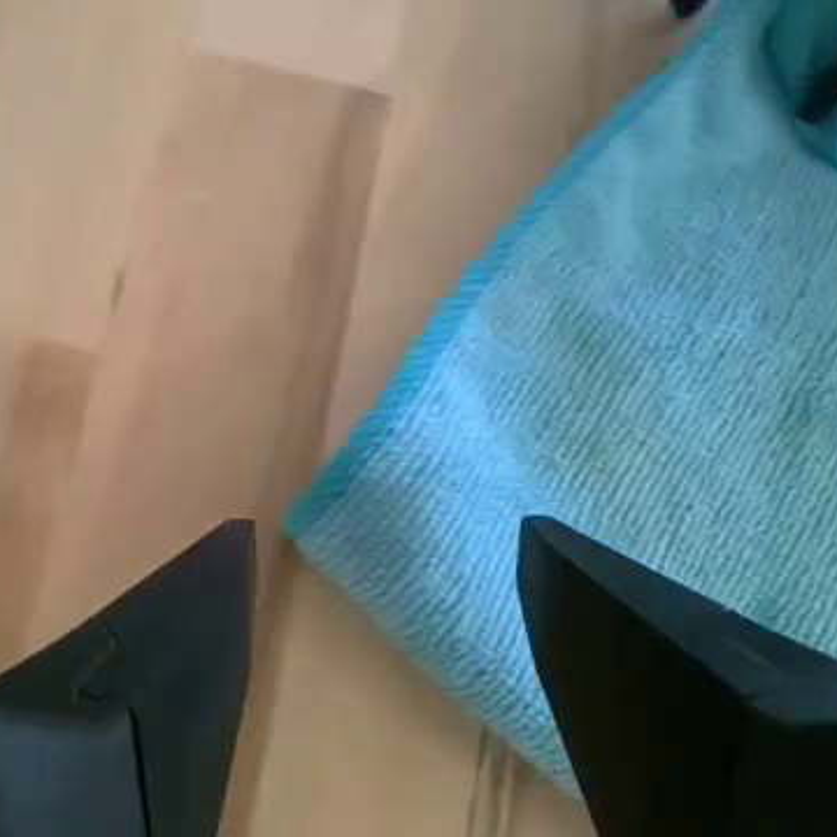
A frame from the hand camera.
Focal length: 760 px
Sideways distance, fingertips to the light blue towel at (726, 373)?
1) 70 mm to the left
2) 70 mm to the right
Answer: 2
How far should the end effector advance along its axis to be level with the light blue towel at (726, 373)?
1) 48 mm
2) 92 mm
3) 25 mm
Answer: 1
